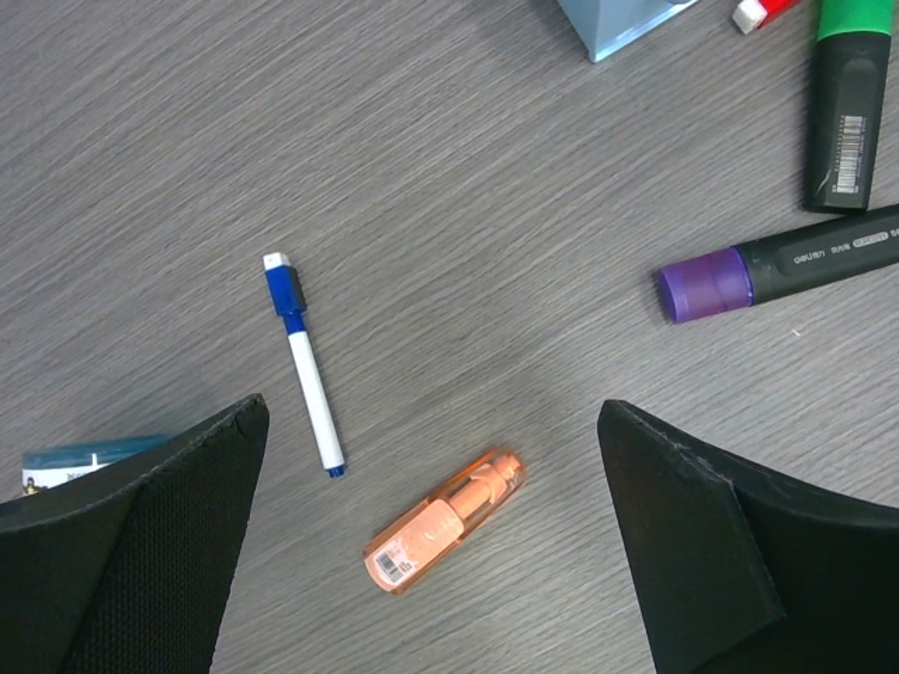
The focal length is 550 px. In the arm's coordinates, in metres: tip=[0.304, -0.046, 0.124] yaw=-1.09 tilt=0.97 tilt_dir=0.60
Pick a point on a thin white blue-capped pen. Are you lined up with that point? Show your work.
Thin white blue-capped pen: at (283, 277)
Going straight down, the gripper lands at: (481, 398)
Gap right in the picture ≈ -0.093 m
Gap up in the picture ≈ 0.056 m
Picture right, in the arm's axes = (cos(yaw), sin(yaw)) = (cos(-1.09), sin(-1.09)) = (0.462, -0.887)
Picture up, in the arm's axes = (-sin(yaw), cos(yaw)) = (0.887, 0.462)
Move = gap right · picture right + gap up · picture up = -0.093 · (0.462, -0.887) + 0.056 · (0.887, 0.462) = (0.007, 0.108) m
New position = tip + move = (0.304, -0.046) + (0.007, 0.108) = (0.311, 0.062) m
Distance to move = √(0.007² + 0.108²) = 0.108 m
Lined up (within 0.02 m)? 0.108 ≥ 0.02, so no
